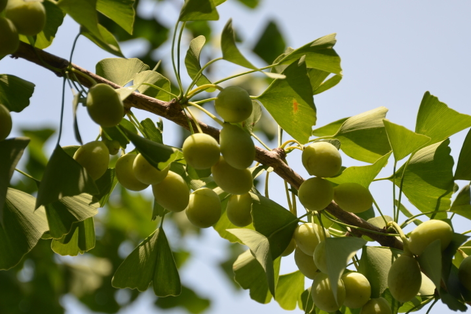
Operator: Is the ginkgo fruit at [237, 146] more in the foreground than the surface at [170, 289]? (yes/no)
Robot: yes
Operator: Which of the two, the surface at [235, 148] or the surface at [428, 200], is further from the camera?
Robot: I'd go with the surface at [428, 200].
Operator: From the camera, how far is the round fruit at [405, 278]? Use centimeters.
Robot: 30.6 centimetres.
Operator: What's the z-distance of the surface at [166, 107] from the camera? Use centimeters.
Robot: It's roughly 32.4 centimetres from the lens.
